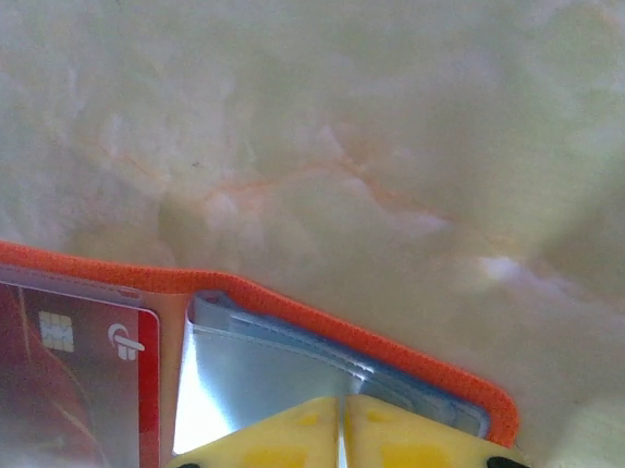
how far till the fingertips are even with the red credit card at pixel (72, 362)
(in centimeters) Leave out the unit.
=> 2.0
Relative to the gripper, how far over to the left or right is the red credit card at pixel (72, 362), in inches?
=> left by 2.8
